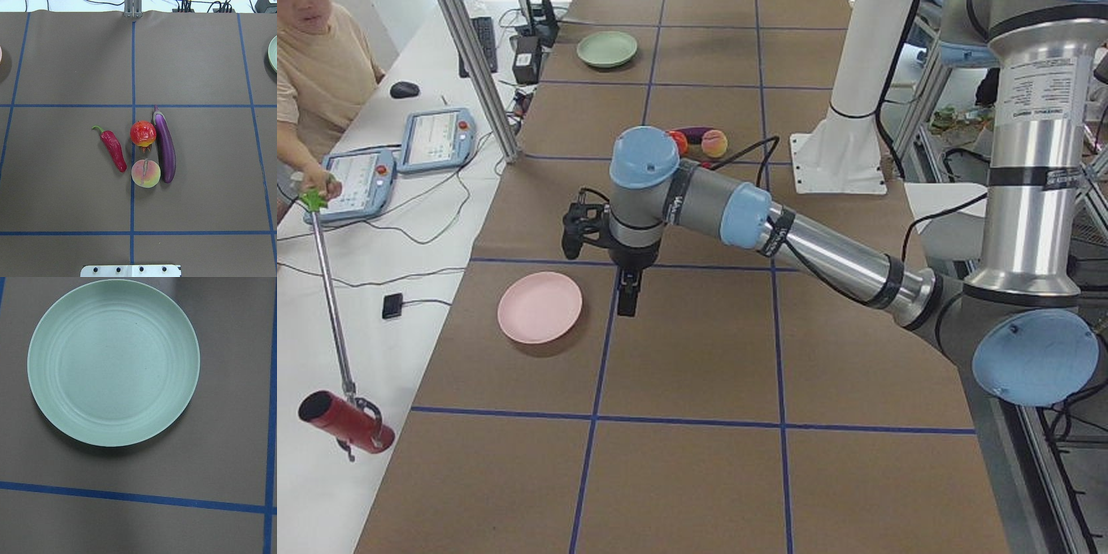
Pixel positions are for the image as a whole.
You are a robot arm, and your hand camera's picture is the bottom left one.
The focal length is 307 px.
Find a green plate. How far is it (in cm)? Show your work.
Location: (113, 362)
Edges: (27, 363), (199, 363)
Apparent size = 199 - 27 = 172 px
True size ≈ 23.9 cm
Depth = focal length · true size / apparent size = 307 · 23.9 / 172 = 42.7 cm
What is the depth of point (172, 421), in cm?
40.8
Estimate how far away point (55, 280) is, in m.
0.457
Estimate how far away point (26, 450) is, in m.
0.434
